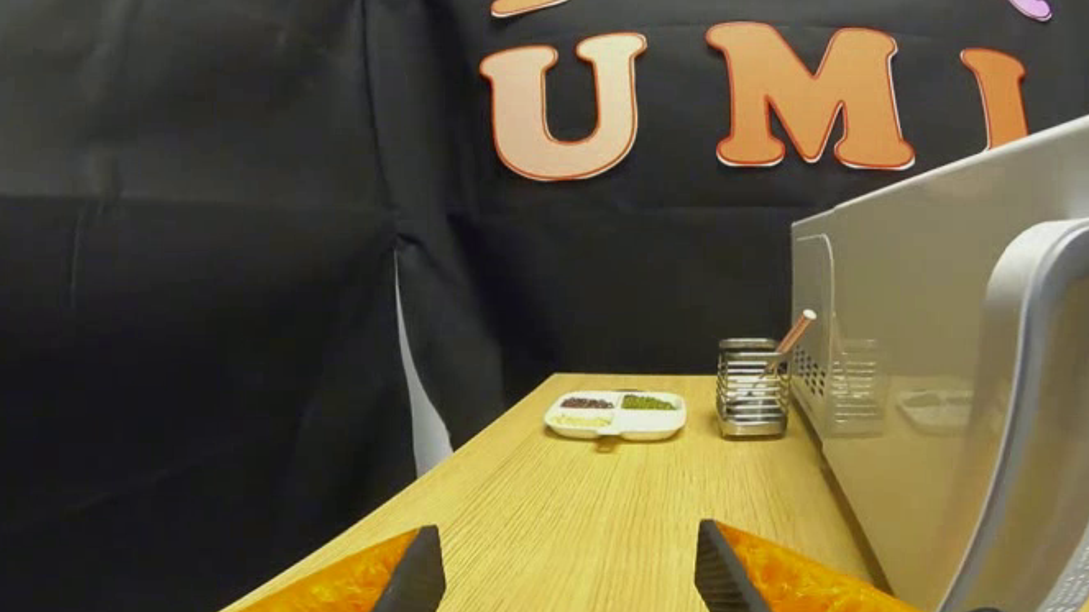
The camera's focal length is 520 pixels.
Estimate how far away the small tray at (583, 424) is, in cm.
62.5
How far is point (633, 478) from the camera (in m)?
0.450
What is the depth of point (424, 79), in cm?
97.9
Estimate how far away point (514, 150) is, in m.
0.947
